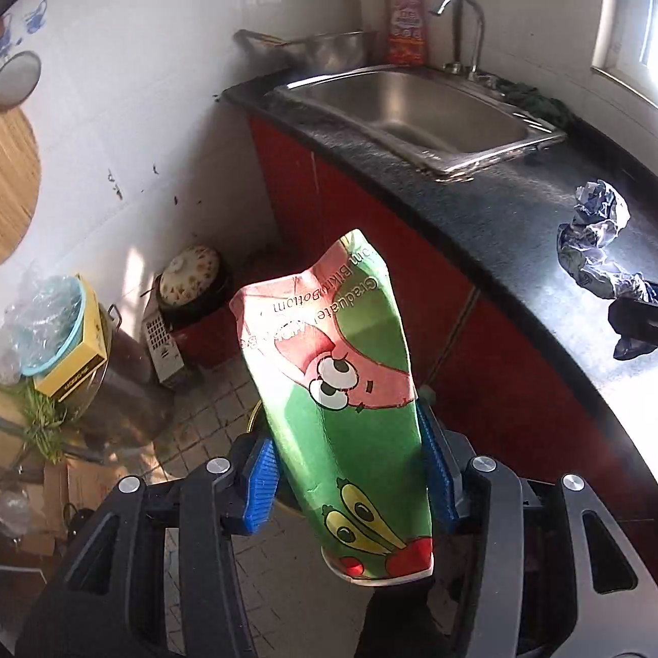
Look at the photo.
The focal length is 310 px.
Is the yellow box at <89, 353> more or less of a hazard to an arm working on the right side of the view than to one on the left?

less

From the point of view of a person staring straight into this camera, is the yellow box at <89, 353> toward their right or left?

right

